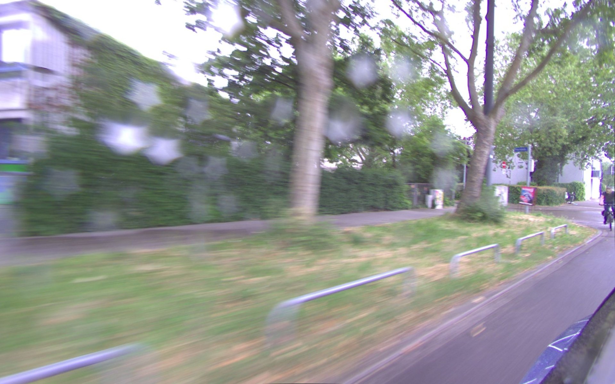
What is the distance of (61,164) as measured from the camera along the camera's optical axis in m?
6.93

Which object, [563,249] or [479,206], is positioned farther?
[479,206]

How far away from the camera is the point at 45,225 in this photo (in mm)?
6743

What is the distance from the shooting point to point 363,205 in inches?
536

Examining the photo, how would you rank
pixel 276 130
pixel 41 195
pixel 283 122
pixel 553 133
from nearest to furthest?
1. pixel 41 195
2. pixel 283 122
3. pixel 276 130
4. pixel 553 133

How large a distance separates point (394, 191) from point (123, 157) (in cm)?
1156

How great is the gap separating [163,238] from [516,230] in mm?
10230

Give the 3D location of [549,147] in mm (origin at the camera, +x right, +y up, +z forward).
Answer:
(22966, 3703, 29706)

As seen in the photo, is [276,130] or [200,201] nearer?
[200,201]

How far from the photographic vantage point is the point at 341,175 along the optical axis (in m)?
12.8

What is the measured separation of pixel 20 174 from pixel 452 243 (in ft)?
32.0

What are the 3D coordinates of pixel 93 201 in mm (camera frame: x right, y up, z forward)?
(-4847, -286, 7328)

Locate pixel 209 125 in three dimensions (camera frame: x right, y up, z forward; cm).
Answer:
(-258, 164, 868)

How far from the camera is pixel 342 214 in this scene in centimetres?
1239

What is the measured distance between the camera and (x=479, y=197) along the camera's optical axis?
12.3m

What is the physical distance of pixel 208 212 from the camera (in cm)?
914

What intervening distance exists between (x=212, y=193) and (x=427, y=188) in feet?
41.5

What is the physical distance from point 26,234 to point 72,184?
1.27 meters

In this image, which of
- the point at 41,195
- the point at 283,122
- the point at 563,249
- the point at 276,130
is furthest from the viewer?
the point at 276,130

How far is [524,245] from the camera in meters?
7.78

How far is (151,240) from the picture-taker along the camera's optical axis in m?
6.41

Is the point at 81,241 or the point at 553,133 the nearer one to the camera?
the point at 81,241

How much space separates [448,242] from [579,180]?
38.5m
